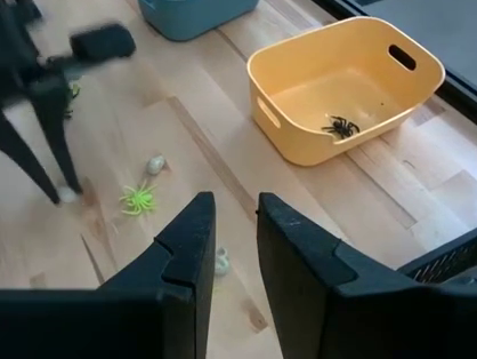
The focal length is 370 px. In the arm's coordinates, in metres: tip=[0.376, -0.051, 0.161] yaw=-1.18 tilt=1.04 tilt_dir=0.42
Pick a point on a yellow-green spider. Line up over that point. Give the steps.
Yellow-green spider: pixel (137, 198)
Where the gripper would land: (235, 340)
Gap right in the image ≈ -0.075 m
Gap up in the image ≈ 0.103 m
Image right, in the arm's axes = (cos(yaw), sin(yaw)) = (cos(-1.18), sin(-1.18)) = (0.381, -0.925)
Image up, in the arm's axes = (-sin(yaw), cos(yaw)) = (0.925, 0.381)
Move = gap right · image right + gap up · image up = -0.075 · (0.381, -0.925) + 0.103 · (0.925, 0.381) = (0.067, 0.109) m
Goal = tip + move = (0.376, -0.051) + (0.067, 0.109) = (0.443, 0.058) m
Distance to move = √(0.067² + 0.109²) = 0.128 m
Lined up before moving (within 0.02 m)? 0.128 ≥ 0.02, so no
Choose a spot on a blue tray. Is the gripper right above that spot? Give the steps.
Blue tray: pixel (201, 8)
Where the gripper would land: (235, 340)
Gap right in the image ≈ -0.025 m
Gap up in the image ≈ 0.308 m
Image right, in the arm's axes = (cos(yaw), sin(yaw)) = (cos(-1.18), sin(-1.18)) = (0.381, -0.925)
Image up, in the arm's axes = (-sin(yaw), cos(yaw)) = (0.925, 0.381)
Move = gap right · image right + gap up · image up = -0.025 · (0.381, -0.925) + 0.308 · (0.925, 0.381) = (0.275, 0.140) m
Goal = tip + move = (0.376, -0.051) + (0.275, 0.140) = (0.651, 0.089) m
Distance to move = √(0.275² + 0.140²) = 0.309 m
Lined up (within 0.02 m)? 0.309 ≥ 0.02, so no
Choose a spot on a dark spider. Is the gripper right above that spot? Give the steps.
Dark spider: pixel (340, 125)
Where the gripper would land: (235, 340)
Gap right in the image ≈ 0.104 m
Gap up in the image ≈ 0.178 m
Image right, in the arm's axes = (cos(yaw), sin(yaw)) = (cos(-1.18), sin(-1.18)) = (0.381, -0.925)
Image up, in the arm's axes = (-sin(yaw), cos(yaw)) = (0.925, 0.381)
Move = gap right · image right + gap up · image up = 0.104 · (0.381, -0.925) + 0.178 · (0.925, 0.381) = (0.204, -0.028) m
Goal = tip + move = (0.376, -0.051) + (0.204, -0.028) = (0.580, -0.079) m
Distance to move = √(0.204² + (-0.028)²) = 0.206 m
Lined up (within 0.02 m)? 0.206 ≥ 0.02, so no
